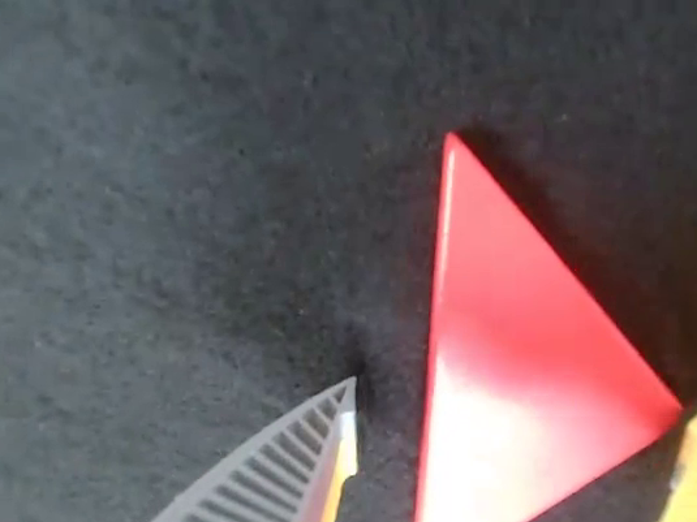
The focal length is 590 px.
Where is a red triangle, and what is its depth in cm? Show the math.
Pixel: (512, 313)
Endpoints: (427, 361), (660, 379)
Span in the image = sqrt((660 - 427)^2 + (379 - 361)^2) = 234 px
Real span: about 4.3 cm
Depth = focal length * real span / span in the image = 590 * 4.3 / 234 = 10.8 cm
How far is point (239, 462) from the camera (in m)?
0.096
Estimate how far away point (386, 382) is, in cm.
11.2
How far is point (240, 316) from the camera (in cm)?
10.6
